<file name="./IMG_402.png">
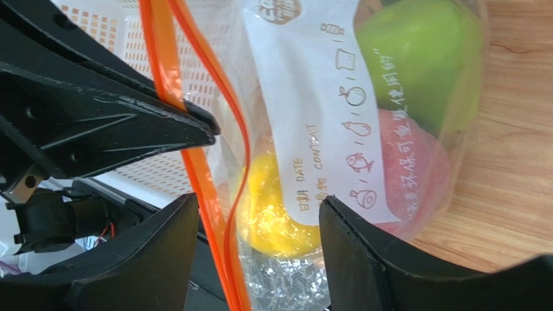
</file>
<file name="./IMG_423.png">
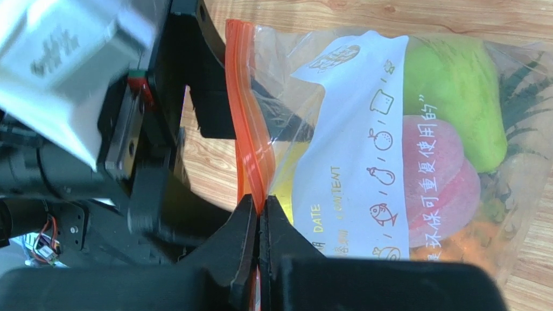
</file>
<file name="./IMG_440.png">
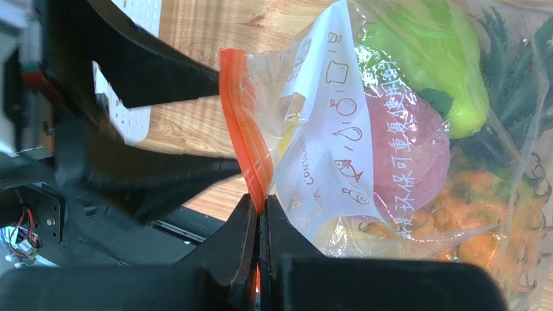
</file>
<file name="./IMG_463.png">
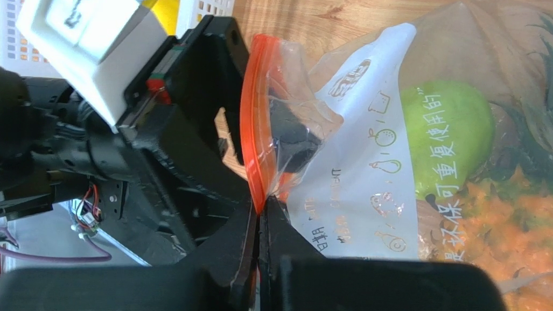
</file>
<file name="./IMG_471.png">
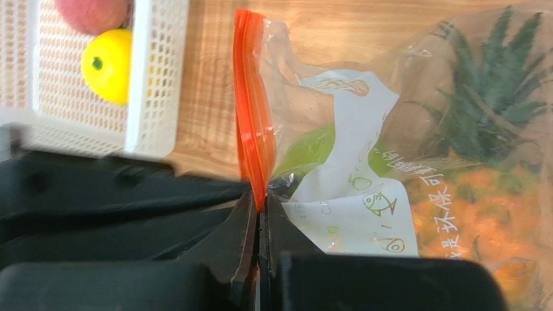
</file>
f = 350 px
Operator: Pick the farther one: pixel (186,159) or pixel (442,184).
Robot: pixel (186,159)
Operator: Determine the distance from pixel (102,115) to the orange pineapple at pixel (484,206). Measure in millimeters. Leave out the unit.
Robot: 427
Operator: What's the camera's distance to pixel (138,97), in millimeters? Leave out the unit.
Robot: 280
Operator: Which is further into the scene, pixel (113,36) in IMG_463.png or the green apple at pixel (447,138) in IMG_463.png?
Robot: green apple at pixel (447,138) in IMG_463.png
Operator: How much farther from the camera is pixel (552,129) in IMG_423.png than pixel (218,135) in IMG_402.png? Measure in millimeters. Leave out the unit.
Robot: 100
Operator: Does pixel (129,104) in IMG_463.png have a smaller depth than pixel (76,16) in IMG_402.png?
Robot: Yep.
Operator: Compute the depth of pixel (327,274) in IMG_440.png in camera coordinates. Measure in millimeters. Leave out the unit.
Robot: 34
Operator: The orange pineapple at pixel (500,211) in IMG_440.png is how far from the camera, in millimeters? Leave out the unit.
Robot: 252
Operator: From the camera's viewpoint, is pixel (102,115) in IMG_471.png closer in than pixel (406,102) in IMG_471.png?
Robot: Nope.
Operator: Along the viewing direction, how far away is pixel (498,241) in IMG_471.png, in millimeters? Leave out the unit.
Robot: 253
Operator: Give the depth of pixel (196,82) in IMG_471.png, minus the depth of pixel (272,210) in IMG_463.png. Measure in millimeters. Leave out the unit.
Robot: 260
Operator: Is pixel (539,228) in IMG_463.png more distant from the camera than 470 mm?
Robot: Nope.
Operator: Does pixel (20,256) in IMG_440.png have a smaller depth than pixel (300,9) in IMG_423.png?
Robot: Nope.
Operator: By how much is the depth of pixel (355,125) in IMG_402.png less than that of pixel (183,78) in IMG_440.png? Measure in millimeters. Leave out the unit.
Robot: 41
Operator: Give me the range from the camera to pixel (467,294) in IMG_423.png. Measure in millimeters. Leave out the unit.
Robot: 33
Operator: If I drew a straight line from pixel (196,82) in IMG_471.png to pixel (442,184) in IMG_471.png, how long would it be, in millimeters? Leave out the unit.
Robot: 262
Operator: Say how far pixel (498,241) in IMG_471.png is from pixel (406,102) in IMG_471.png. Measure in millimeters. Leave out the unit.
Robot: 120
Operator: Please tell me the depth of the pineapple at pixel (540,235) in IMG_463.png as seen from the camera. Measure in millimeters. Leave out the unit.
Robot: 248
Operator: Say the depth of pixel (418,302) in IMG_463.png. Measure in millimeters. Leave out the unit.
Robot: 32
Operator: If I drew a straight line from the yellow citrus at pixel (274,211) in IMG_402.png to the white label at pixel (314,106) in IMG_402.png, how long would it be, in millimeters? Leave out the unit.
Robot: 62
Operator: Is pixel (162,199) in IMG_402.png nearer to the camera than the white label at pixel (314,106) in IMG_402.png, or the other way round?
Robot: white label at pixel (314,106) in IMG_402.png
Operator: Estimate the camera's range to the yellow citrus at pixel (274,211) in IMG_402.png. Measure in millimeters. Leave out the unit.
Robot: 191
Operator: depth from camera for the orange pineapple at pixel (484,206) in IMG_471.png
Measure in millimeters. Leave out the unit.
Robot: 254
